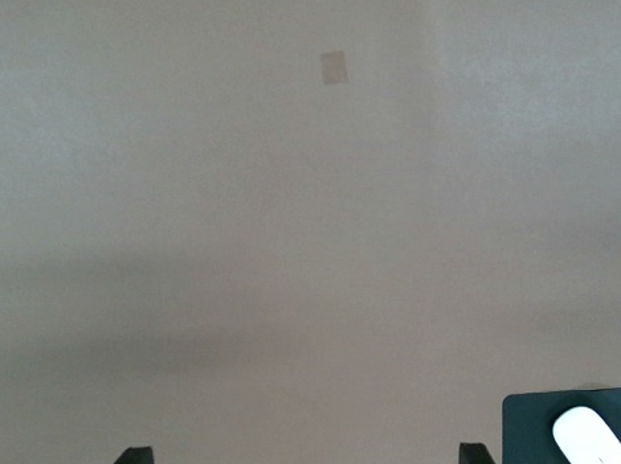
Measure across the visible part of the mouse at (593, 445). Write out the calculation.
Real size ≈ 5.8 cm
Edge pixels: (570, 463), (612, 432)
Size in the image = √((612 − 570)² + (463 − 432)²) = 52 px
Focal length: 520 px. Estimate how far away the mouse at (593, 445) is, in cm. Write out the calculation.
Distance from the camera = focal length × real size / size in the image = 520 × 5.8 / 52 = 58.0 cm
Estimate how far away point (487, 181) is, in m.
0.527
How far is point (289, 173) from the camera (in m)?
0.518
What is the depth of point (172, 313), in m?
0.539
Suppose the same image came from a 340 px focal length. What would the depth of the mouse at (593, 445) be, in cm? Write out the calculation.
Distance from the camera = focal length × real size / size in the image = 340 × 5.8 / 52 = 37.9 cm
